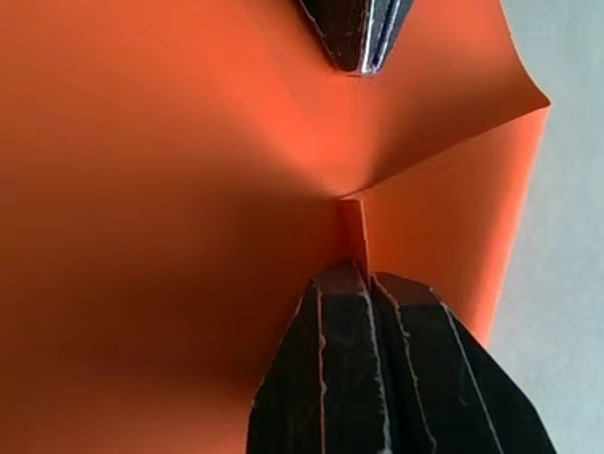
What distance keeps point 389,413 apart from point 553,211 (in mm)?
96

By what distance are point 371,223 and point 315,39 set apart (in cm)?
3.6

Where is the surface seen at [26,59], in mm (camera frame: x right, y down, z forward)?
(-38, -23, 86)

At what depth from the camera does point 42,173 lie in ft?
0.27

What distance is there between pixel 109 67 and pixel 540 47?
11.3cm

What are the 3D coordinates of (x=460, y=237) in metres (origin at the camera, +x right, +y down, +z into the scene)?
(0.030, 0.002, 0.118)

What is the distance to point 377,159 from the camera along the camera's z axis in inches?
4.53

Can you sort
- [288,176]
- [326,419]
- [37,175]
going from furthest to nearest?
[288,176] > [37,175] > [326,419]

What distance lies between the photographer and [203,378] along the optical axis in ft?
0.28

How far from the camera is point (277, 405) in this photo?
6.5cm

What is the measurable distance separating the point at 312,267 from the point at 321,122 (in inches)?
1.05

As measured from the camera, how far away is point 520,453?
6.1 centimetres

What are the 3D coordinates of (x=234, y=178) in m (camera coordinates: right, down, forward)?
(-0.011, -0.008, 0.098)

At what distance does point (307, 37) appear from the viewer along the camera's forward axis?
11.4cm

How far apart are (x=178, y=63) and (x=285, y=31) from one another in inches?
0.90

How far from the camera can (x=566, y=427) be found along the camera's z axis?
130 millimetres

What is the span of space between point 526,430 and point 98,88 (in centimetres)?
7.1

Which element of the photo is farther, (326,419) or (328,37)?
(328,37)

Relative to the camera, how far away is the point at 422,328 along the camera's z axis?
0.248 ft

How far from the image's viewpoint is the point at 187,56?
9.9 centimetres

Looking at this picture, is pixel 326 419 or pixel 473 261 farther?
pixel 473 261

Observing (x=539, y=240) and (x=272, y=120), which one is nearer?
(x=272, y=120)

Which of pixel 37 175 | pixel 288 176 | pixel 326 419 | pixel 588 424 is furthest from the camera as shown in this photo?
pixel 588 424
